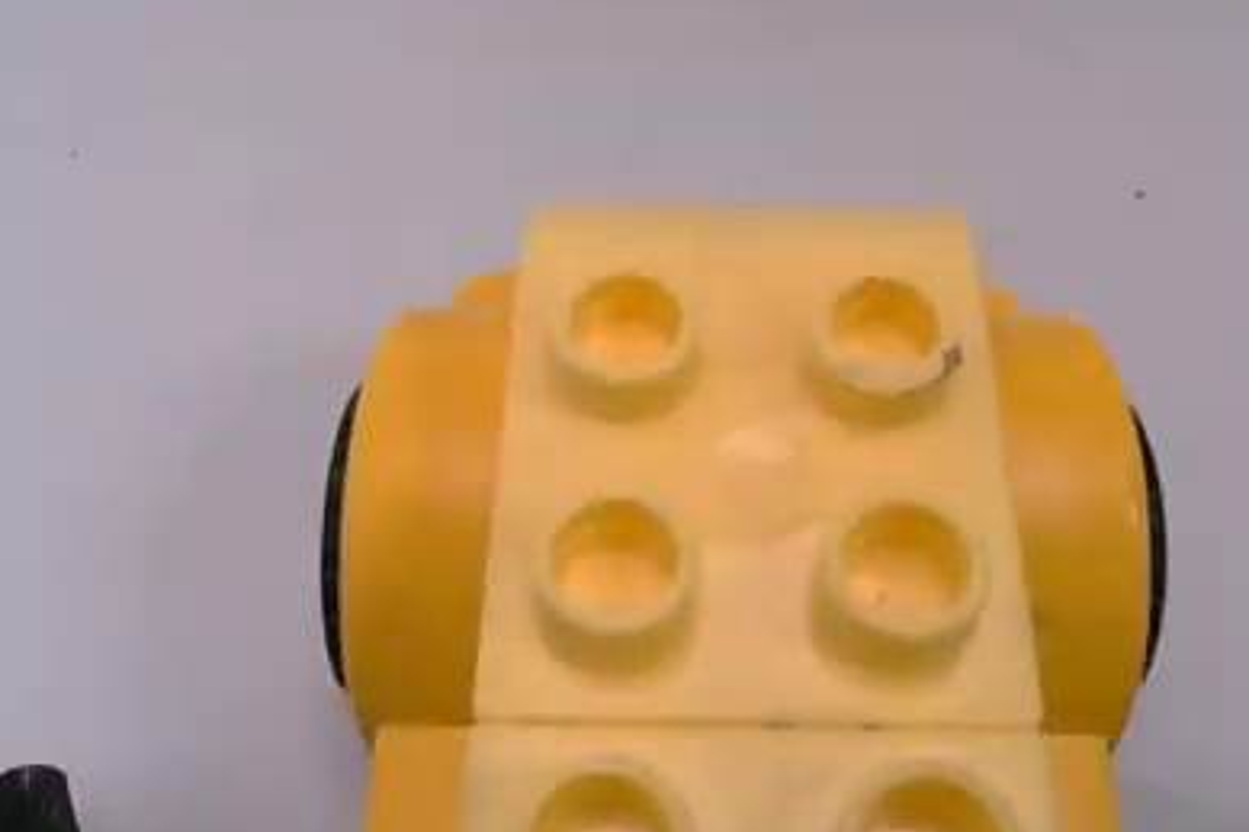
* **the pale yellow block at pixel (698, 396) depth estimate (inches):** 3
